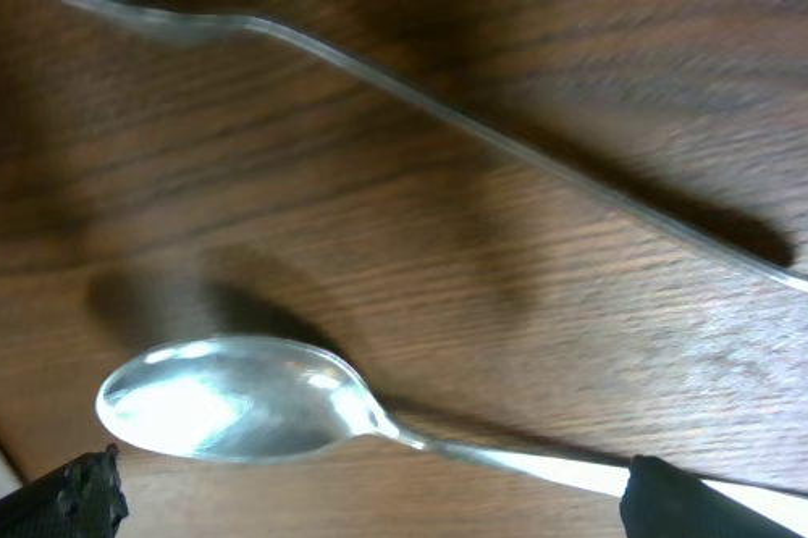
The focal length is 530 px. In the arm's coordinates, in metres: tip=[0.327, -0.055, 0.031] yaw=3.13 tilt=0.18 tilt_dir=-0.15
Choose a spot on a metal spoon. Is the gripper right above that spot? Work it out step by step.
Metal spoon: at (172, 26)
Spot straight below the gripper: (396, 362)
Offset right in the picture ≈ -0.048 m
Offset up in the picture ≈ 0.076 m
Picture right, in the arm's axes = (cos(yaw), sin(yaw)) = (cos(3.13), sin(3.13)) = (-1.000, 0.012)
Picture up, in the arm's axes = (-sin(yaw), cos(yaw)) = (-0.012, -1.000)
Move = offset right × picture right + offset up × picture up = -0.048 × (-1.000, 0.012) + 0.076 × (-0.012, -1.000) = (0.047, -0.077) m
Goal = tip + move = (0.327, -0.055) + (0.047, -0.077) = (0.374, -0.132) m
Distance to move = √(0.047² + (-0.077)²) = 0.090 m
Lined up (within 0.02 m)? 0.090 ≥ 0.02, so no
